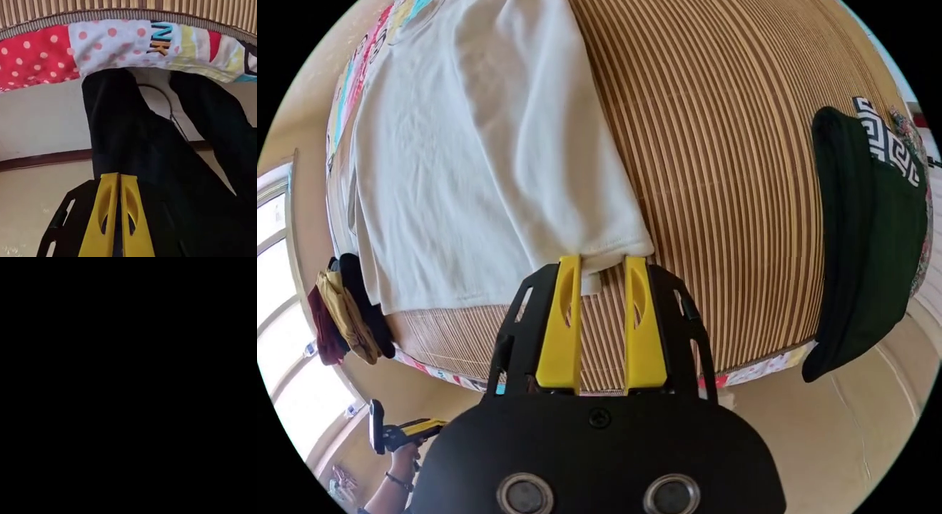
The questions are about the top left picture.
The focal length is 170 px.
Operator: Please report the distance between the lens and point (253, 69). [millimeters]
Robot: 247 millimeters.
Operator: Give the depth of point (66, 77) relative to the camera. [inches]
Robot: 9.6 inches.
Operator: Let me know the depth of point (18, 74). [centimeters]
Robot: 21.0 centimeters.
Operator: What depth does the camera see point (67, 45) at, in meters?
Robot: 0.195 meters.
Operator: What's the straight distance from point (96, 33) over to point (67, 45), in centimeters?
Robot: 3.7 centimeters.
